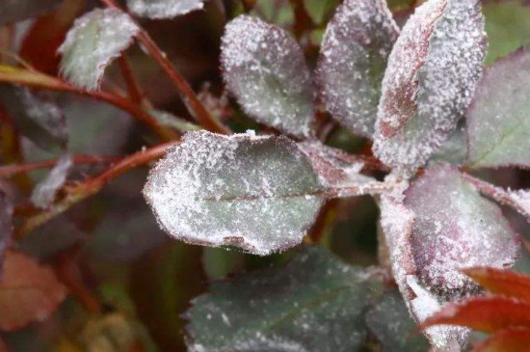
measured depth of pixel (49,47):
24 centimeters
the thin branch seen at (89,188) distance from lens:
22 centimeters
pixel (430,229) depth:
19 centimeters
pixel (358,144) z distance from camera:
24 centimeters
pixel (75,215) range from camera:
27 centimeters
